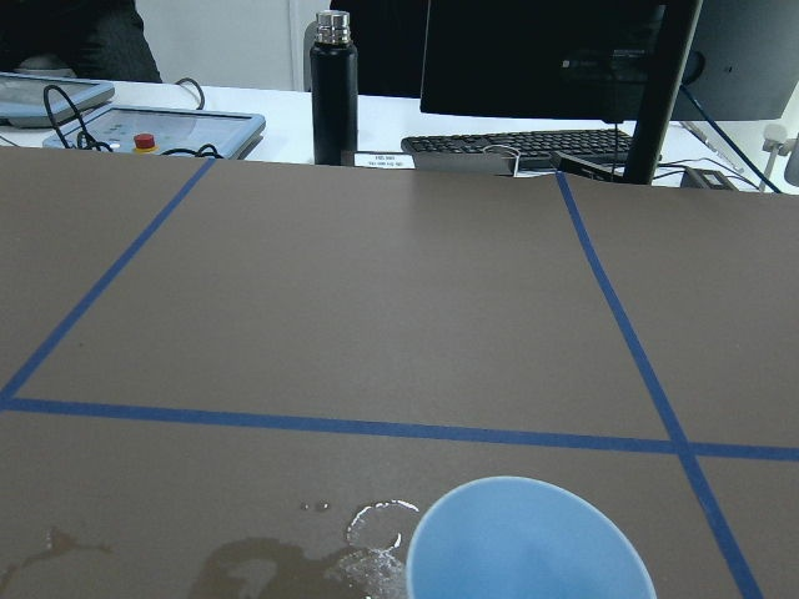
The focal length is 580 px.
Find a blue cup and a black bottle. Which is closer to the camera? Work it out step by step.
Blue cup: at (503, 537), depth ~ 21.4 cm
Black bottle: at (333, 55), depth ~ 81.3 cm
Compare the depths: 21.4 < 81.3
Closer to the camera: blue cup
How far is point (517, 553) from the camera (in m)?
0.22
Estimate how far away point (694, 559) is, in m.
0.27
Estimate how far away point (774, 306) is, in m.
0.46
